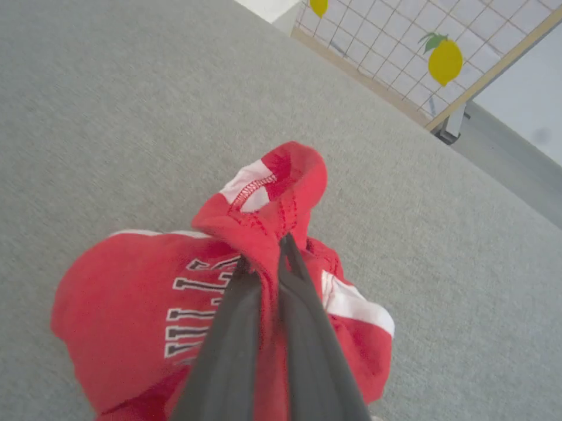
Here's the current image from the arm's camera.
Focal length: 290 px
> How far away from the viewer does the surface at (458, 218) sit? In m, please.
0.272 meters
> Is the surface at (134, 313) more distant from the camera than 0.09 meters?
yes
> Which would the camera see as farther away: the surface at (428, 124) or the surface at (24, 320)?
the surface at (428, 124)
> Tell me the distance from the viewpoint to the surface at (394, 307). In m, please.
0.214 meters
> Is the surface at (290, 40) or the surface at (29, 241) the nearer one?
the surface at (29, 241)
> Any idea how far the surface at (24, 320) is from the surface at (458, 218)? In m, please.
0.331 meters
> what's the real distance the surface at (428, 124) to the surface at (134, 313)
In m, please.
0.873 meters
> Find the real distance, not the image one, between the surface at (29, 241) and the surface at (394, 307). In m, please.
0.244 meters
